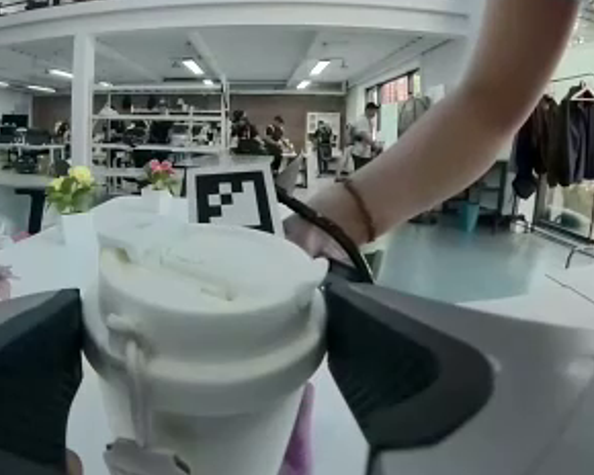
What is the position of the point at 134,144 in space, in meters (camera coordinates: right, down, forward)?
(-2.197, -1.204, 3.675)

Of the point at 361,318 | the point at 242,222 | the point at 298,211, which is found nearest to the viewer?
the point at 361,318

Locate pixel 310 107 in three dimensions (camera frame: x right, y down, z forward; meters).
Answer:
(0.389, -2.827, 6.543)

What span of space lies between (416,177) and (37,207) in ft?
4.302

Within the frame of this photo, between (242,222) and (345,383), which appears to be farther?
(242,222)

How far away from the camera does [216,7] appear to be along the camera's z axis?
305.7 centimetres

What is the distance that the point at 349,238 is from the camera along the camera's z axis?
0.247 m

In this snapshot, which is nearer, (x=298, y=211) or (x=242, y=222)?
(x=242, y=222)

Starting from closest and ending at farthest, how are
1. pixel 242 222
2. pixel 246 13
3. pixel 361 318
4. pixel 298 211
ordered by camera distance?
1. pixel 361 318
2. pixel 242 222
3. pixel 298 211
4. pixel 246 13

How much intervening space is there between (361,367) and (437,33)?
189.55 inches

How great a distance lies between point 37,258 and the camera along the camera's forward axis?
0.438 meters

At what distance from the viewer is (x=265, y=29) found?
3422 millimetres

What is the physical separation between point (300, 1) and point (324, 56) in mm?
2233

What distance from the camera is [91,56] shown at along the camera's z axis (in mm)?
3077

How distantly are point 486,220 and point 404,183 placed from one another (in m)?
5.152

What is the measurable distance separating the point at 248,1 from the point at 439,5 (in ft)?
8.517

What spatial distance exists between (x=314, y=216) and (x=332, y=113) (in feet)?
22.924

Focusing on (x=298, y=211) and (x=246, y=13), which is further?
(x=246, y=13)

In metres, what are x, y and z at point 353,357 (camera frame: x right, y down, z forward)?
(0.019, 0.039, 0.105)

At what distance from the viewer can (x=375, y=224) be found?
0.279 metres

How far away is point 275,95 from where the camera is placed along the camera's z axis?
6401mm

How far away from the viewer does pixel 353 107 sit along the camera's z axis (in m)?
6.538

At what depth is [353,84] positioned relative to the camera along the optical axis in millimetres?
6419
